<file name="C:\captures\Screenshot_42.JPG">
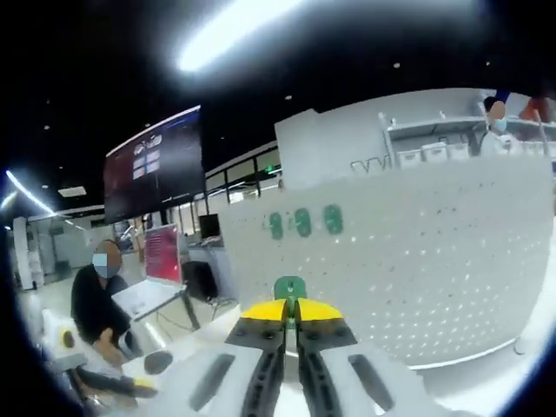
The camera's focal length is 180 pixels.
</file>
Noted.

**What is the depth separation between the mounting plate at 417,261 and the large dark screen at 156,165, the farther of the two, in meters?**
0.33 m

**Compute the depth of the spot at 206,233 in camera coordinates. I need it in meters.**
2.73 m

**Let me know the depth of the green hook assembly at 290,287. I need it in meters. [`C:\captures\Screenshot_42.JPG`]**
0.13 m

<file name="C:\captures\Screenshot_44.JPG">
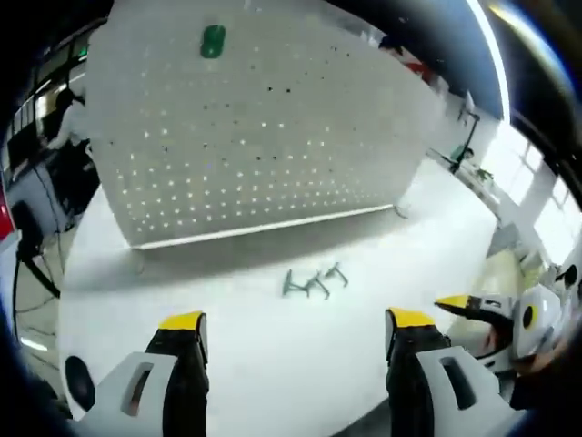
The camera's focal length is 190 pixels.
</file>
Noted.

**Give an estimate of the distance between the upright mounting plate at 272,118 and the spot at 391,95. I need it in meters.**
0.23 m

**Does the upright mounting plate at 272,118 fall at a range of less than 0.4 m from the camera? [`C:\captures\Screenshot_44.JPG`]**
yes

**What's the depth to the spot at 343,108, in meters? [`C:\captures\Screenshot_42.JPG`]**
2.50 m

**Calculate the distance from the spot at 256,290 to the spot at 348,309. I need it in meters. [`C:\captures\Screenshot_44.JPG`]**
0.15 m

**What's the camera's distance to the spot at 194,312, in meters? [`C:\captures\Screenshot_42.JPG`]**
0.71 m

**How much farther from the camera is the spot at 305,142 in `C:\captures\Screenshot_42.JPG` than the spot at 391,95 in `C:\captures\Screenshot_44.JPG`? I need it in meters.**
2.49 m

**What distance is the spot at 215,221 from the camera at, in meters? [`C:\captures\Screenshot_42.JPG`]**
2.82 m

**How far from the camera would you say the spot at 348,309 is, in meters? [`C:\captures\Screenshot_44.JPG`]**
0.28 m

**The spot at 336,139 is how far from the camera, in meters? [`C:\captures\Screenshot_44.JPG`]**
0.30 m

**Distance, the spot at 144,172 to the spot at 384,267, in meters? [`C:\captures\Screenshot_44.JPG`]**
0.45 m

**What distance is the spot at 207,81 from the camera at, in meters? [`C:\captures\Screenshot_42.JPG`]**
1.66 m

